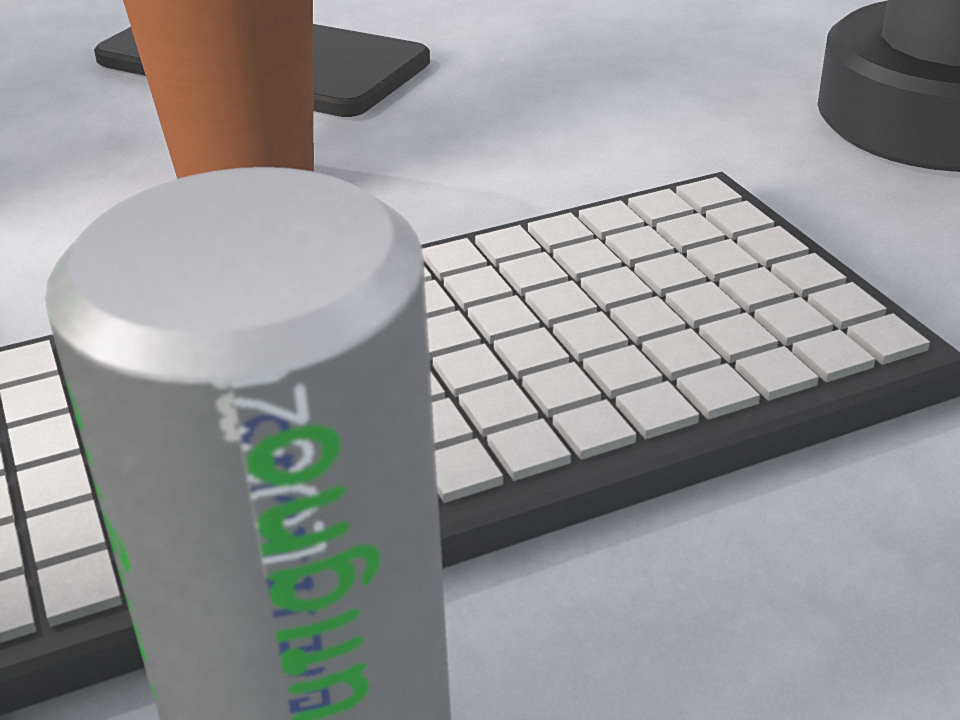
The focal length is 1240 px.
Tell me if pixel (x=177, y=195) is beyond 0.4m from the camera. Reply YES or NO.

NO

Camera distance of pixel (x=99, y=274)?

0.168m

Depth of pixel (x=199, y=161) minus depth of pixel (x=274, y=423)?

0.277m

How far off is pixel (x=219, y=198) from whoever took this picture?

0.185m

Need depth of pixel (x=177, y=636) from the camera.

0.188m

What's the 3D distance pixel (x=199, y=161) to pixel (x=177, y=195)?

0.262m

Estimate how far from the lens pixel (x=221, y=705) is.

0.195m

How distant is pixel (x=274, y=423) from pixel (x=99, y=274)?

0.033m

